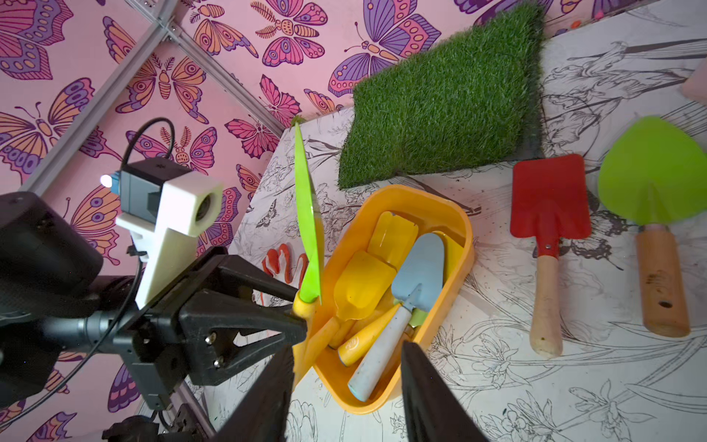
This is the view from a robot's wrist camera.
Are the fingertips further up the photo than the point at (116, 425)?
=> Yes.
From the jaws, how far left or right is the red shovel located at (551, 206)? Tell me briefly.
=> Should be 0.221m to the right.
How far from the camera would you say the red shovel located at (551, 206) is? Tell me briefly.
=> It's 0.271m away.
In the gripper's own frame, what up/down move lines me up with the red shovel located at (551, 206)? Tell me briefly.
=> It's 0.024m down in the gripper's frame.
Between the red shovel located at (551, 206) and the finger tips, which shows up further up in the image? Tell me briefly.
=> In the image, the red shovel located at (551, 206) appears further up.
